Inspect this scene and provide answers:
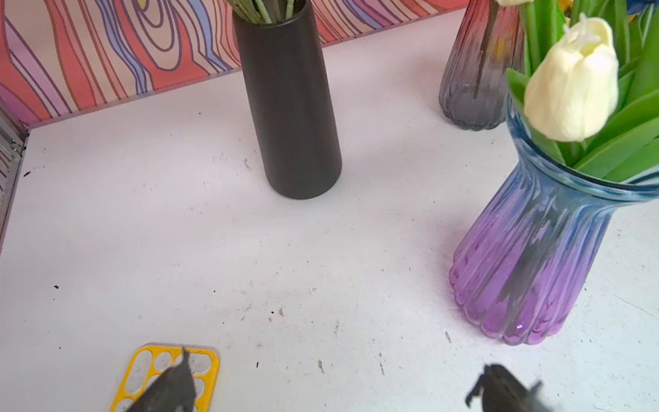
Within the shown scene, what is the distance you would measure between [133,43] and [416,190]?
0.483 m

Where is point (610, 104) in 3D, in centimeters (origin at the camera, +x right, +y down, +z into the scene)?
(11.2, -3.8, 14.8)

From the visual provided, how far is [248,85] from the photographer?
0.359 metres

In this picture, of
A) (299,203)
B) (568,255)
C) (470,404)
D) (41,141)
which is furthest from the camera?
(41,141)

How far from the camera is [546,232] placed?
0.251 meters

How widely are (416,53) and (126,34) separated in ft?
1.513

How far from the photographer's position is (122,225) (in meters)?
0.472

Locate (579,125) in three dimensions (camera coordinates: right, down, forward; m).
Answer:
(0.101, -0.031, 0.151)

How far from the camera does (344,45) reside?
65.1 cm

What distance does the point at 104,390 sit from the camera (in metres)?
0.367

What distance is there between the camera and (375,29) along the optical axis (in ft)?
2.279

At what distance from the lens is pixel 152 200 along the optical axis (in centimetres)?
48.9

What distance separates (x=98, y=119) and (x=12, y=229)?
0.189m

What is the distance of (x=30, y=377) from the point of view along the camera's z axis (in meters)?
0.380

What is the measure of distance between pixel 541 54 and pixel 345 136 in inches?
13.13

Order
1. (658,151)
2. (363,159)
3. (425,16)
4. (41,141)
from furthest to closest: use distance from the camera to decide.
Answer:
(425,16), (41,141), (363,159), (658,151)

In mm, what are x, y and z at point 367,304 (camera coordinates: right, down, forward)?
(38, 90, 390)

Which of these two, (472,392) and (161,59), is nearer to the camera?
(472,392)

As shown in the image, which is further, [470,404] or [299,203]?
[299,203]

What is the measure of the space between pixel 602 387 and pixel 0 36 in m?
0.804

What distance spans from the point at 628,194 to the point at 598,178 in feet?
0.058

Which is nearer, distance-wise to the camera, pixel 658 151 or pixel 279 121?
pixel 658 151

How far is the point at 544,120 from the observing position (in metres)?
0.158
